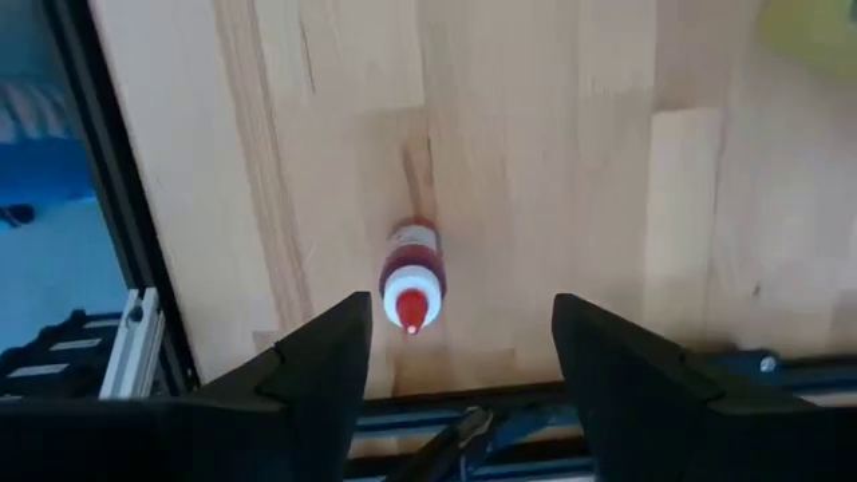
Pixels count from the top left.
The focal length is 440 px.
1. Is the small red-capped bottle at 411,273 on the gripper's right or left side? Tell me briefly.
Left, I think.
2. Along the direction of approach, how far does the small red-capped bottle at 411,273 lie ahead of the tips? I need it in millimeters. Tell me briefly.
92 millimeters along the approach axis.
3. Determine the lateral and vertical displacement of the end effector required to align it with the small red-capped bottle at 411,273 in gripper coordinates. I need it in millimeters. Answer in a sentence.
It's 18 millimeters left and 32 millimeters down.
